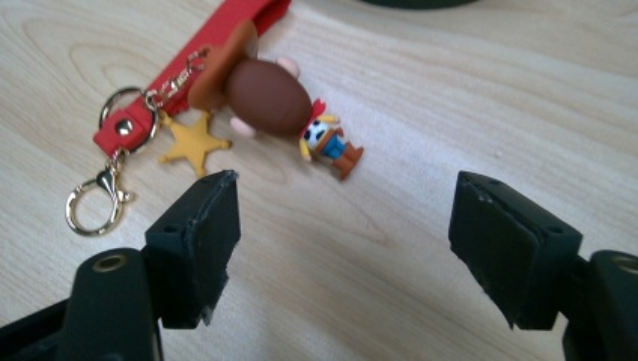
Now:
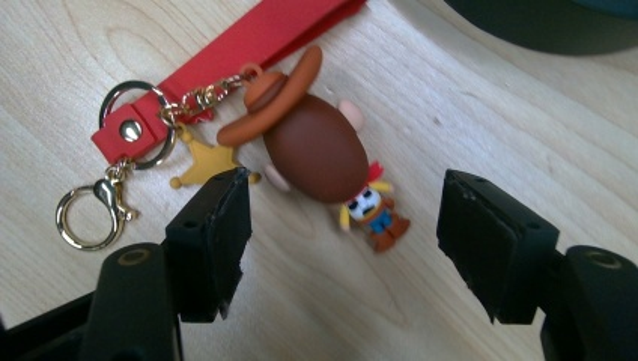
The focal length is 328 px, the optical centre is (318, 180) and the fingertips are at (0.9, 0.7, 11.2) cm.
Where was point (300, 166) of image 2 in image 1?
[253, 102]
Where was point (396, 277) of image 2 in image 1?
[366, 199]
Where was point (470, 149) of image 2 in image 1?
[397, 86]
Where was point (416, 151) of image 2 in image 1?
[354, 96]
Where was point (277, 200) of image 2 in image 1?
[249, 158]
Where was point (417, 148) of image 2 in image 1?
[354, 94]
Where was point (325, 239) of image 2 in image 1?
[296, 181]
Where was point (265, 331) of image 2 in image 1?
[260, 277]
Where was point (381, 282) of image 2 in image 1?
[354, 206]
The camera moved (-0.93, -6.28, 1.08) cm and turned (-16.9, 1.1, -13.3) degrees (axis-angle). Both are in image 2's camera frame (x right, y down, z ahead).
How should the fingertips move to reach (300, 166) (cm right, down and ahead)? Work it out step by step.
Match in image 1: (253, 102)
Lens distortion: small
With the camera's turn undone = (253, 102) rotated by (16.9, -1.1, 13.3) degrees = (272, -28)
Disparity in y = -28 - 166 = -194 px
Pixels from centre = -28 - 180 = -208 px
Depth = (focal length * move down - pixels from centre * move ahead) / disparity = (328 * (-6.28) - (-208) * 1.08) / (-194) = (-2059.84 - (-224.64)) / (-194) = -1835.2 / (-194) = 9.5 cm
Right of the camera = (x - centre x) * depth / focal length = (300 - 318) * 9.5 / 328 = -0.5 cm
Down from the camera = (y - centre y) * depth / focal length = (166 - 180) * 9.5 / 328 = -0.4 cm
From the fingertips = (right, down, depth) - fingertips = (-0.5, -0.4, 9.5) - (0.9, 0.7, 11.2) = (-1.4, -1.1, -1.7) cm
Would the fingertips close on that exact spot? maybe
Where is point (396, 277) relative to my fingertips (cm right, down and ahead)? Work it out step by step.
Match in image 1: (366, 199)
Lens distortion: small
With the camera's turn undone = (366, 199) rotated by (16.9, -1.1, 13.3) degrees = (366, 112)
Disparity in y = 112 - 277 = -165 px
Pixels from centre = 112 - 180 = -68 px
Depth = (focal length * move down - pixels from centre * move ahead) / disparity = (328 * (-6.28) - (-68) * 1.08) / (-165) = (-2059.84 - (-73.44)) / (-165) = -1986.4 / (-165) = 12.0 cm
Right of the camera = (x - centre x) * depth / focal length = (396 - 318) * 12.0 / 328 = 2.9 cm
Down from the camera = (y - centre y) * depth / focal length = (277 - 180) * 12.0 / 328 = 3.5 cm
From the fingertips = (right, down, depth) - fingertips = (2.9, 3.5, 12.0) - (0.9, 0.7, 11.2) = (2.0, 2.8, 0.8) cm
Would the fingertips close on that exact spot? no
